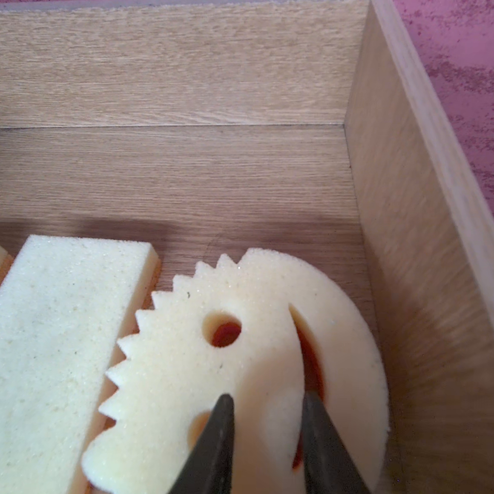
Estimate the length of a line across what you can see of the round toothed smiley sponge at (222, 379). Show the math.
Real span ≈ 9.7 cm
Opposite edges: (110, 379), (385, 379)
Span in the image = 385 - 110 = 275 px
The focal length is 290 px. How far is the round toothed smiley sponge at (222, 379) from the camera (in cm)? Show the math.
Distance = focal length * real span / span in the image = 290 * 9.7 / 275 = 10.2 cm
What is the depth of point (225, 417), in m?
0.081
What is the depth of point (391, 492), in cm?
11.6
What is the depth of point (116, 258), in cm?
15.0
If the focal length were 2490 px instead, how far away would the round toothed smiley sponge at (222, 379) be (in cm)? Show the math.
Distance = focal length * real span / span in the image = 2490 * 9.7 / 275 = 87.8 cm
